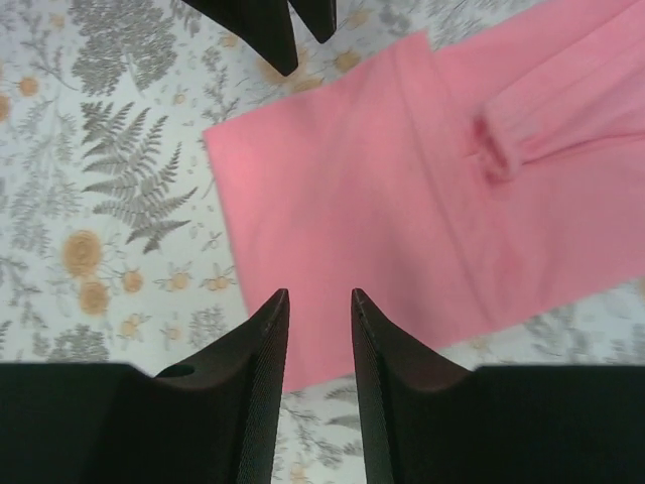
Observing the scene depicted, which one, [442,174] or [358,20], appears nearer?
[442,174]

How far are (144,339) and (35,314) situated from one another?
0.111 metres

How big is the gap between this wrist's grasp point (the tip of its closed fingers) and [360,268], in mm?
138

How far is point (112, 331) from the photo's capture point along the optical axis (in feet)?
1.080

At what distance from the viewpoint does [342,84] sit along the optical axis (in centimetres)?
31.2

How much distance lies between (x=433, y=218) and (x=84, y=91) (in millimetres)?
332

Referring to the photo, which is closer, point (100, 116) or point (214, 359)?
point (214, 359)

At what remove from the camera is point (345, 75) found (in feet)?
1.021

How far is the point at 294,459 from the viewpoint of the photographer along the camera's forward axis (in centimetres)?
29.0

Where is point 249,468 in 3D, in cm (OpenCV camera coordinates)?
(-1.4, 4.2, 7.4)

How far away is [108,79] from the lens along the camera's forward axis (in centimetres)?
35.6

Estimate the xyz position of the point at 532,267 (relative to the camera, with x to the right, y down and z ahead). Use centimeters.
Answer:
(14.5, 1.5, 27.2)

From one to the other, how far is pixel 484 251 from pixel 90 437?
0.927 ft

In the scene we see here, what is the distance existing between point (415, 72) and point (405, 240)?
12.9 cm

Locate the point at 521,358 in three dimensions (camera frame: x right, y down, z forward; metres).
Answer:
(0.136, 0.076, 0.268)

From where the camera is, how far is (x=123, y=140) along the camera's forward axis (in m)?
0.346

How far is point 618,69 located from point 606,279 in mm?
143

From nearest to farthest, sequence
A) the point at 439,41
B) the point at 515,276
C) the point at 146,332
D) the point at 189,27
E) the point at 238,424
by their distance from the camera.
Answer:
the point at 238,424 < the point at 515,276 < the point at 439,41 < the point at 146,332 < the point at 189,27

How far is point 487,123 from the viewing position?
0.268m

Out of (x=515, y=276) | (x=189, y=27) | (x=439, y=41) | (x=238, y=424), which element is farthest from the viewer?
(x=189, y=27)

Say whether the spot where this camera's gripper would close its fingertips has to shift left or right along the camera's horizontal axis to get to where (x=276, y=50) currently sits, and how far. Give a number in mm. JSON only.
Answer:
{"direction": "left", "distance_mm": 22}

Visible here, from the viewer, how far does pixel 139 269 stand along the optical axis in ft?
1.082

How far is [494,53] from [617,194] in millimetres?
130

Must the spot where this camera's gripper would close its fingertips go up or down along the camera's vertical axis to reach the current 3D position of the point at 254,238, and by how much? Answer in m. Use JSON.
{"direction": "up", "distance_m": 0.025}

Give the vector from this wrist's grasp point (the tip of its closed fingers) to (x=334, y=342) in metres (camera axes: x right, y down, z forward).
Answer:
(0.009, 0.050, 0.135)

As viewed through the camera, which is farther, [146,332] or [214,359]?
[146,332]

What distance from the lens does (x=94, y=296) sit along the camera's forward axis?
13.21 inches
